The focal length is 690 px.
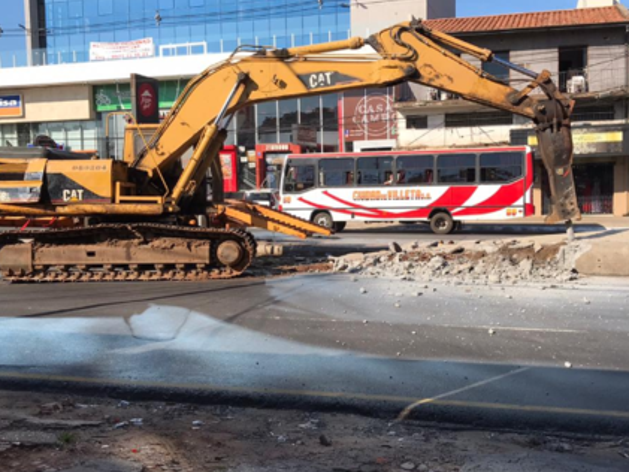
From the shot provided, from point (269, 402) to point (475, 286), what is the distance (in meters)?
6.58

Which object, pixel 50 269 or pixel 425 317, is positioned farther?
pixel 50 269

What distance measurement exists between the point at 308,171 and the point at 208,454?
22092 mm

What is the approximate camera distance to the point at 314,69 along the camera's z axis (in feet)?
44.9

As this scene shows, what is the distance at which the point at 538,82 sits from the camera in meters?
12.8

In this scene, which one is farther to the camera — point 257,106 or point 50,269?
point 257,106

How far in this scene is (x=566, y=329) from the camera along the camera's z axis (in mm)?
8432

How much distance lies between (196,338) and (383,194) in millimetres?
17655

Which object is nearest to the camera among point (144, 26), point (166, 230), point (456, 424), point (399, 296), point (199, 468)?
point (199, 468)

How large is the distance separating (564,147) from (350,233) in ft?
42.9

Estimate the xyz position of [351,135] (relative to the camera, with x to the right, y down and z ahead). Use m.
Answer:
(1.97, -5.29, 36.15)

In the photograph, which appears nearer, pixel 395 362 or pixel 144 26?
pixel 395 362

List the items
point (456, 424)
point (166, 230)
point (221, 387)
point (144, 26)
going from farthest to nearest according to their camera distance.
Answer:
point (144, 26), point (166, 230), point (221, 387), point (456, 424)

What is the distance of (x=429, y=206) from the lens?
81.6 feet

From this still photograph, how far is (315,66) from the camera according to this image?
13.7m

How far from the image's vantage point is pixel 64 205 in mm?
13833

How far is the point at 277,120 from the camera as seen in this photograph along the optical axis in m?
38.2

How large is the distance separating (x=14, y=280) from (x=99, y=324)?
5.26m

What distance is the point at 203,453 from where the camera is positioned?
4.76 meters

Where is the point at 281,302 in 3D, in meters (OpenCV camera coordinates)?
(-0.50, 1.03, 10.71)

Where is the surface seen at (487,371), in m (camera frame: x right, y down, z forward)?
(1.71, 1.33, 6.75)

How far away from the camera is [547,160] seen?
12.7 metres

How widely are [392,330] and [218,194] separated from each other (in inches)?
314
